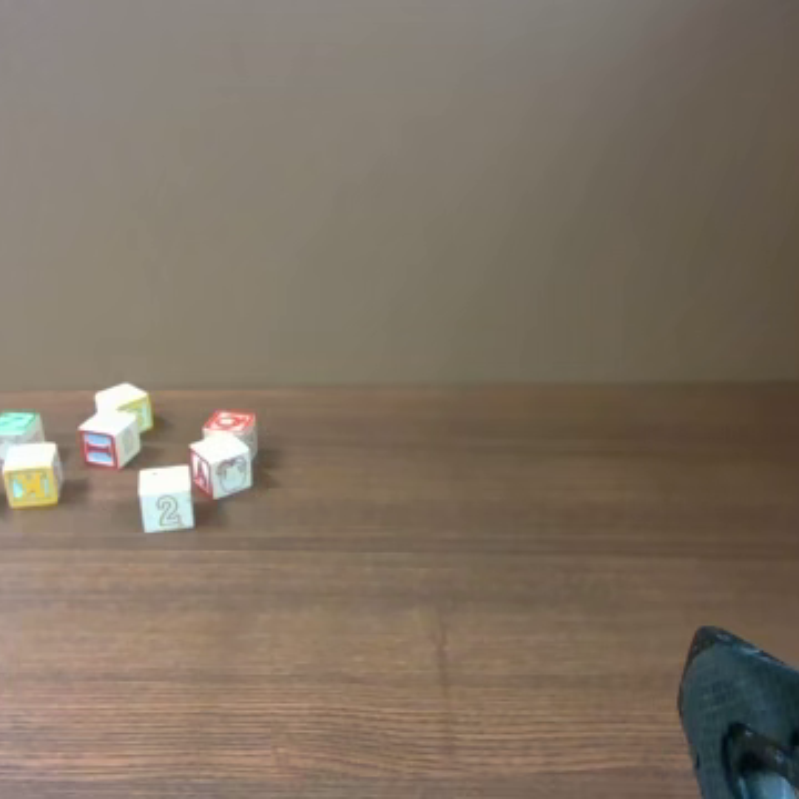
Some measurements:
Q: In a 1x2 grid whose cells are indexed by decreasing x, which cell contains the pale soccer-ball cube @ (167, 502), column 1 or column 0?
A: column 1
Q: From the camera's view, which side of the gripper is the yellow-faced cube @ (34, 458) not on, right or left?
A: right
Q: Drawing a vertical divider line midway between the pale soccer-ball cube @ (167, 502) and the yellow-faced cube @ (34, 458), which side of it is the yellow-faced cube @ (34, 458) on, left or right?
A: left
